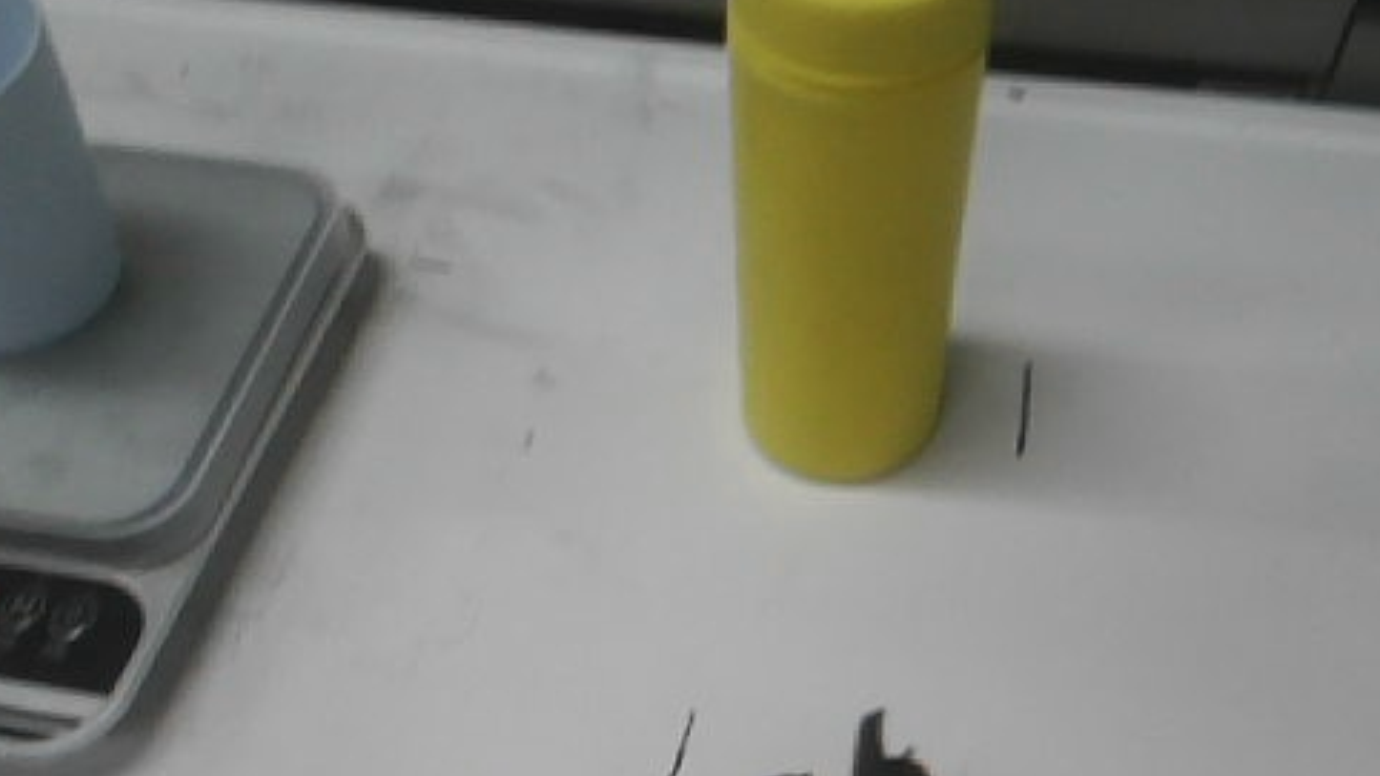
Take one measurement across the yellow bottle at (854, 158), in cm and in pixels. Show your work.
Physical span ≈ 5.9 cm
Endpoints: (734, 152), (968, 164)
Apparent span = √((968 - 734)² + (164 - 152)²) = 234 px
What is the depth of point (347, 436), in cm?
43.9
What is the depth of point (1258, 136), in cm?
53.3
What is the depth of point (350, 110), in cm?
53.5
